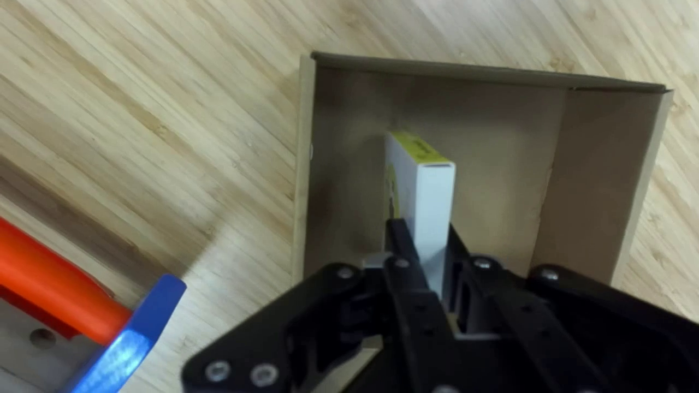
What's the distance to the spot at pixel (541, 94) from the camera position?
255 millimeters

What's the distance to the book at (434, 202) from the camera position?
137 millimeters

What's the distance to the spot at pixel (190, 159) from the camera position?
242 millimeters

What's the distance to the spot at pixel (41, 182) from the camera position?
235 millimeters

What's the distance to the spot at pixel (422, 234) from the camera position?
141 millimeters

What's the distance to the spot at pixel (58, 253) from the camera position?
248 millimeters

